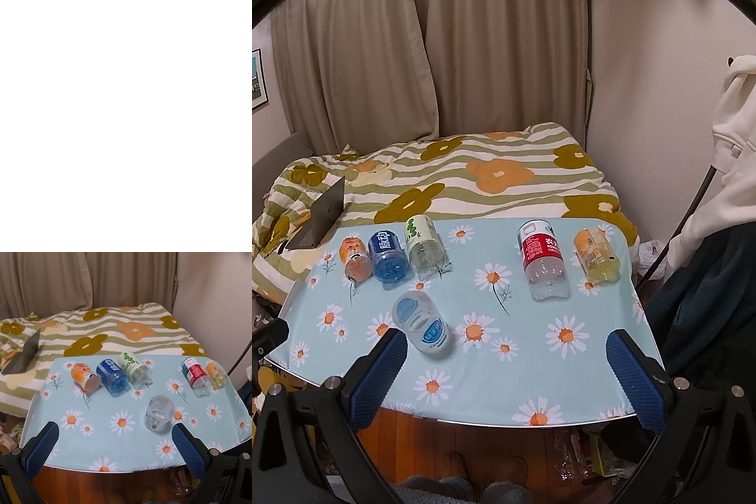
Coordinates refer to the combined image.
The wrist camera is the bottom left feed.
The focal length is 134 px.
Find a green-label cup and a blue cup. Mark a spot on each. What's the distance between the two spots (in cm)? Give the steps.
Green-label cup: pixel (135, 370), depth ≈ 37.3 cm
Blue cup: pixel (114, 378), depth ≈ 35.2 cm
Offset across the image ≈ 6.5 cm
Depth offset = 37.3 − 35.2 = 2.1 cm
Straight-line distance = √(offset across the image² + depth offset²) = √(6.5² + 2.1²) = 6.8 cm
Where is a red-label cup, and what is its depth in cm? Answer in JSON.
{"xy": [196, 378], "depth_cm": 36.2}
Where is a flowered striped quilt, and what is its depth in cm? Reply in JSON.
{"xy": [95, 334], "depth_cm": 91.6}
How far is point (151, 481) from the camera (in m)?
0.786
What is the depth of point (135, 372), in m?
0.376
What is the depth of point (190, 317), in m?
1.055
